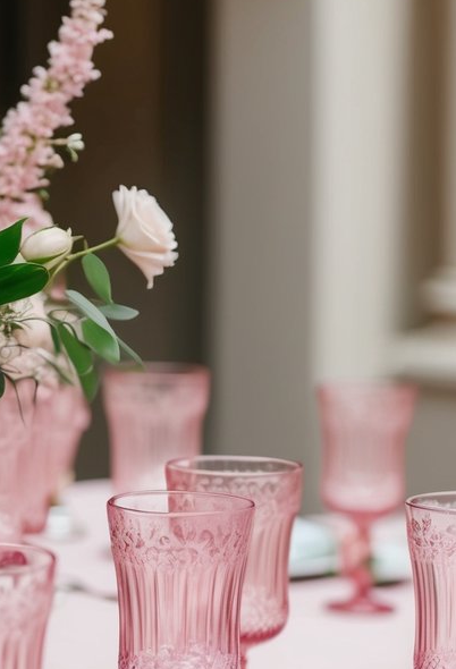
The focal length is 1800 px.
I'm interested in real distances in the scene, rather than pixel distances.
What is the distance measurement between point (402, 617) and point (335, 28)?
303cm

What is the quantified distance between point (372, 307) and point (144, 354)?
137 cm

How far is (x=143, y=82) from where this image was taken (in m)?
6.03

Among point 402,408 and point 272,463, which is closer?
point 272,463

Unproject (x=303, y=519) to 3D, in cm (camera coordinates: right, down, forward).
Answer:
(10, 23, 225)

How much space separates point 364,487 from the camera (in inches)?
76.5

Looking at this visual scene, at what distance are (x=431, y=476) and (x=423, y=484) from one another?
34mm

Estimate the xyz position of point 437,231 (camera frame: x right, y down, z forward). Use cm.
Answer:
(59, -29, 509)

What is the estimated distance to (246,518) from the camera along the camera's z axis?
3.84ft

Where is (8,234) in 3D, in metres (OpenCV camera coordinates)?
(-0.15, -0.07, 1.26)

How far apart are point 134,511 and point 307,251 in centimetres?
365

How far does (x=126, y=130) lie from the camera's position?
601cm

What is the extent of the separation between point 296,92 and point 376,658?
3.20 m

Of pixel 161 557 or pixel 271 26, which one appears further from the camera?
pixel 271 26

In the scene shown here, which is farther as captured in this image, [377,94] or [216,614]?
[377,94]

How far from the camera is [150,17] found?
5.99m

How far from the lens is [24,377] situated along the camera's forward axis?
1435mm

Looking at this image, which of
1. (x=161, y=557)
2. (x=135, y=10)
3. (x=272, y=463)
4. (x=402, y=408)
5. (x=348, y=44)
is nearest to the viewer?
(x=161, y=557)

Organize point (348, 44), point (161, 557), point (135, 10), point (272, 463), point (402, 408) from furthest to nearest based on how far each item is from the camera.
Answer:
1. point (135, 10)
2. point (348, 44)
3. point (402, 408)
4. point (272, 463)
5. point (161, 557)

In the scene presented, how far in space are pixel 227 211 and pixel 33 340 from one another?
137 inches

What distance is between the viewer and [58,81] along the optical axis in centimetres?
140

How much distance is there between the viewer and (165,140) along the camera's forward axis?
19.8 feet

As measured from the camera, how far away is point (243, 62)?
16.0 feet
